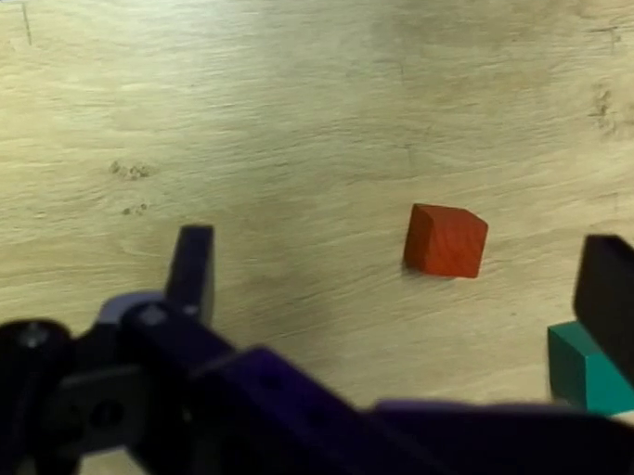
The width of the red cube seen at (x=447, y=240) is 5 cm.
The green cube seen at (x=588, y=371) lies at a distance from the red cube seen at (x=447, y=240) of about 14 cm.
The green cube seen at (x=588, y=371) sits 48 cm from the camera.
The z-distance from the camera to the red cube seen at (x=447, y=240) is 46 cm.
